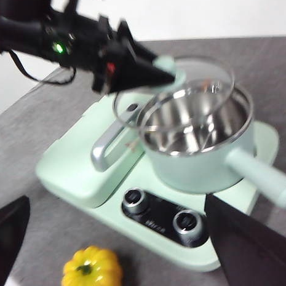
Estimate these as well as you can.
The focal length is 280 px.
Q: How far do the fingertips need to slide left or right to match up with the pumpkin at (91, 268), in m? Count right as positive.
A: -0.033
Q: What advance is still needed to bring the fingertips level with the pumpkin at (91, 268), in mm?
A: 176
